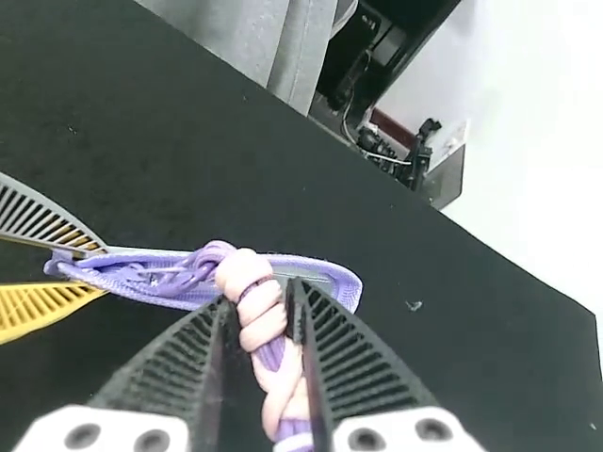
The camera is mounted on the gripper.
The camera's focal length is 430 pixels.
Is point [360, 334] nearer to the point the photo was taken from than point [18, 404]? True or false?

True.

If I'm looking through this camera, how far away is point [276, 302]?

5.0 in.

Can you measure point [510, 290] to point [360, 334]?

20.3 in.

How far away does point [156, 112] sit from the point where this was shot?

18.8 in.

